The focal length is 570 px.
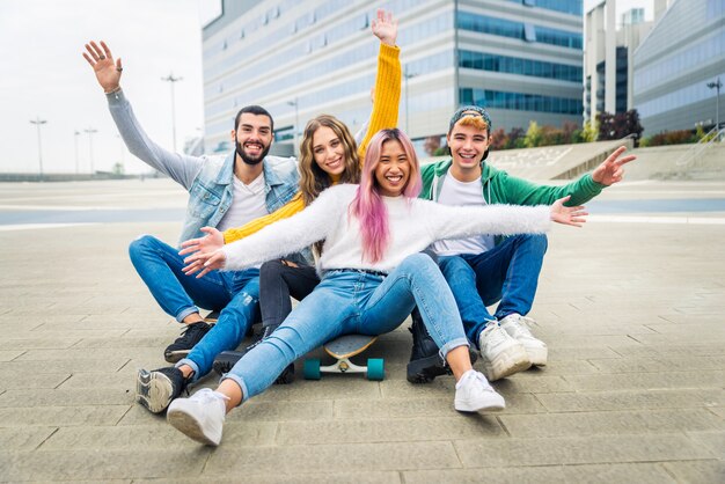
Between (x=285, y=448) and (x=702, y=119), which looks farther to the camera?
(x=702, y=119)

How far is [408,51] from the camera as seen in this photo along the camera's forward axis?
58.8m

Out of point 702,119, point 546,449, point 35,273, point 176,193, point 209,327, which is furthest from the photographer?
point 702,119

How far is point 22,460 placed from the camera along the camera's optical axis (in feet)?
7.22

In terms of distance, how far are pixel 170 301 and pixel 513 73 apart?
60.3 m

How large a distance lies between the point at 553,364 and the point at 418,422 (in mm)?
1165

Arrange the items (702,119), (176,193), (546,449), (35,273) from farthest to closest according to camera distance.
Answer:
(702,119)
(176,193)
(35,273)
(546,449)

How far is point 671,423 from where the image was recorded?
243 centimetres

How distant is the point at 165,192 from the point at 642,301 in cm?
2794

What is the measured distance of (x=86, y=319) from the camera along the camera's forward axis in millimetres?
4570

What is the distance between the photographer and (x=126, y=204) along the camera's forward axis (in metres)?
20.2

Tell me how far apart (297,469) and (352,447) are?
26cm

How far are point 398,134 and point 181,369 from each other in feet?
5.56

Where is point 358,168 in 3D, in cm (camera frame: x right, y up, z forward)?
(-2, 44, 342)

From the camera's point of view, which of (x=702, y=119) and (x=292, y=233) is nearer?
(x=292, y=233)

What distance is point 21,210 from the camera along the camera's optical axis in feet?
58.7

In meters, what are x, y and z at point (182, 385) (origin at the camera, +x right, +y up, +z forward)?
(-0.87, -0.69, 2.77)

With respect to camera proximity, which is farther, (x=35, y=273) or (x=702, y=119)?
(x=702, y=119)

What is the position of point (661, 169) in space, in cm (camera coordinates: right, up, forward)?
(1552, 375, 2977)

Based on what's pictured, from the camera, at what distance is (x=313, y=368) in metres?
3.08

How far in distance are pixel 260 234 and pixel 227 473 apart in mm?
1362

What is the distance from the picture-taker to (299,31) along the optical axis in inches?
2950

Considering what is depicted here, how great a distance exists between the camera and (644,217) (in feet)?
38.5
